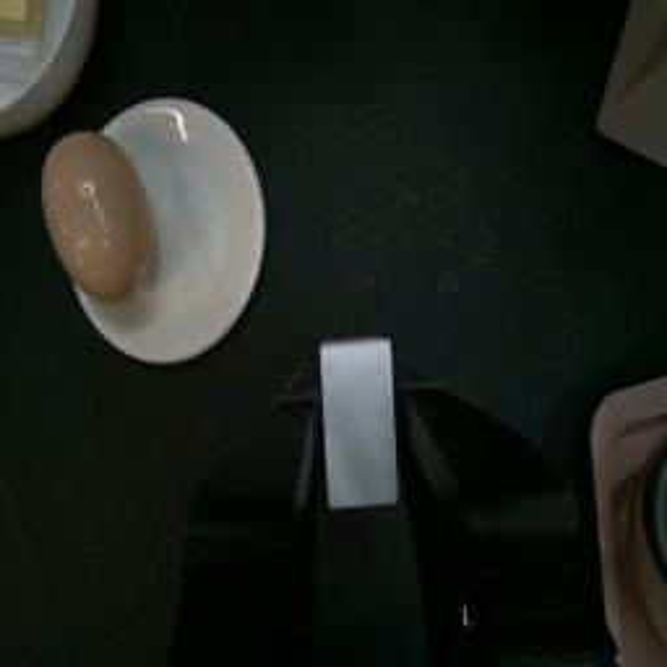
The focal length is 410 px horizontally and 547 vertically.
Distance to point (162, 214) exceeds distance to point (663, 532) by how much? Answer in centimeters. Roughly is fine. 6 cm
In this image, is point (485, 254) over 10 cm away from the camera? Reply YES or NO. YES
Tell me the distance from the viewpoint to the small white dish at (209, 248). Answer in centimeters. Roughly is fine. 24 cm
Estimate the camera's range to point (478, 95). Answer in centimeters. Roughly is fine. 24 cm
the depth at point (470, 316)? Answer in centimeters. Roughly is fine. 23 cm
